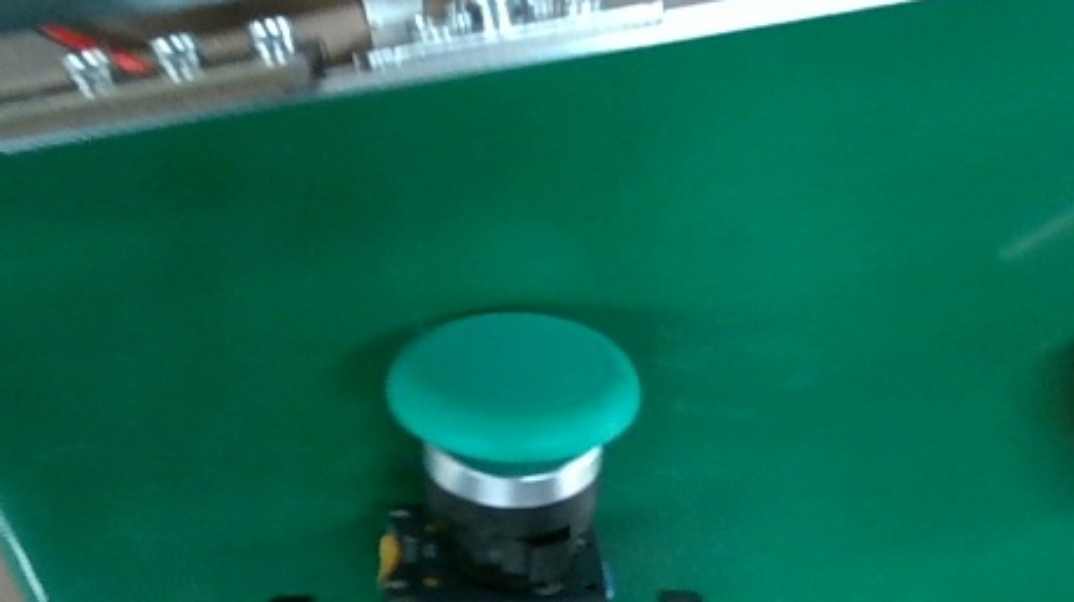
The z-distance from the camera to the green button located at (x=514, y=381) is 15 cm.
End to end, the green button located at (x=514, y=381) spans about 4 cm.
